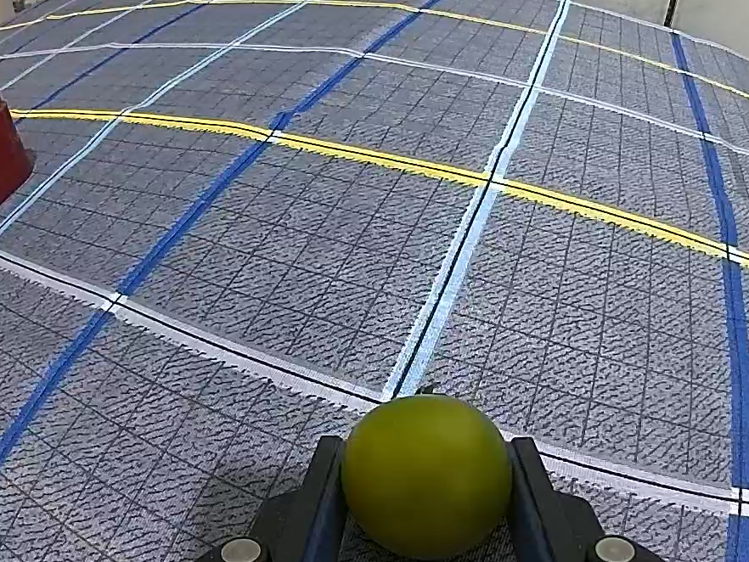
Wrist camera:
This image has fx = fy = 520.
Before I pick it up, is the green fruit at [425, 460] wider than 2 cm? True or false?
True.
